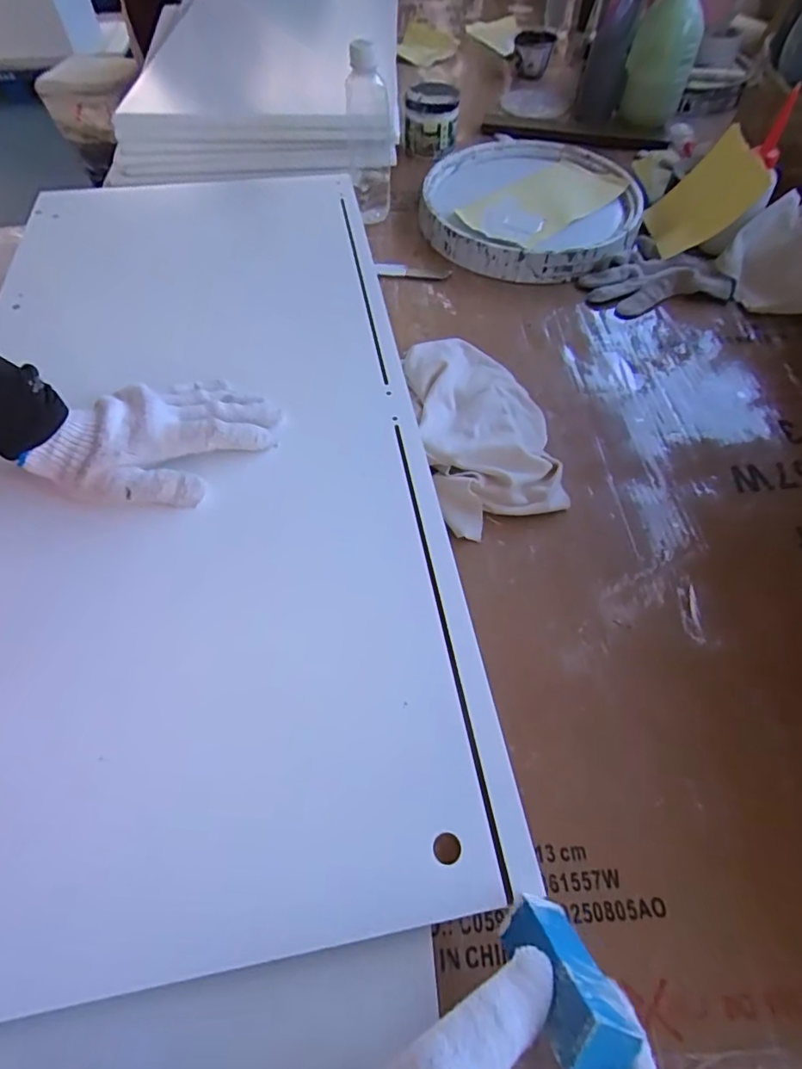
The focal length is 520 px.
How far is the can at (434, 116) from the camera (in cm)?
81.9
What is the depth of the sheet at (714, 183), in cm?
63.8
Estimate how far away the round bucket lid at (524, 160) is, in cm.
72.5
